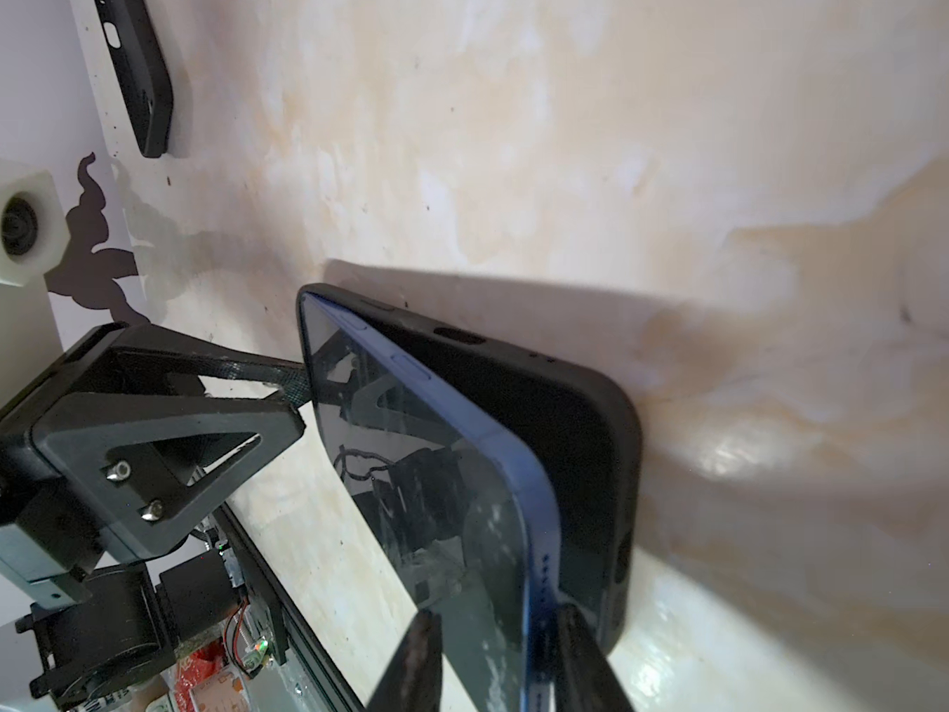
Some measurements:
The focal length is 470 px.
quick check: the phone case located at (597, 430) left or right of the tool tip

right

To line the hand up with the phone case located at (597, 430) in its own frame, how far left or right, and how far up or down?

right: 0.9 inches, then up: 1.3 inches

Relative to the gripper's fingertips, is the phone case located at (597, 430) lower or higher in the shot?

higher

